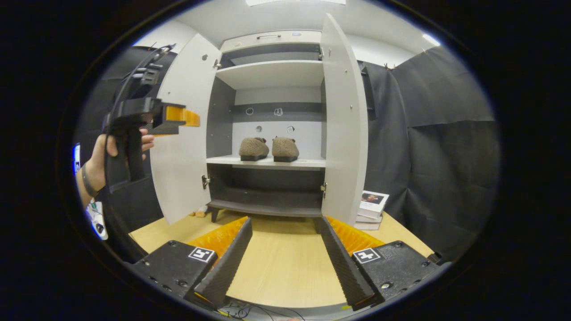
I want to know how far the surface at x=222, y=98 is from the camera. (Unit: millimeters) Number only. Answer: 595
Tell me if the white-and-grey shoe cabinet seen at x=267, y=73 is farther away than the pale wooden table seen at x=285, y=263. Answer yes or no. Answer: yes
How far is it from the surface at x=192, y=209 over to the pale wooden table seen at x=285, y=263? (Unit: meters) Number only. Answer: 0.376
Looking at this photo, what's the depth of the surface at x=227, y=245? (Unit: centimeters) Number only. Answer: 8.7
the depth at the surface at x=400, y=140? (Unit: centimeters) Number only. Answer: 86.5
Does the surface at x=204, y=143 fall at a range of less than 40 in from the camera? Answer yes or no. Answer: yes
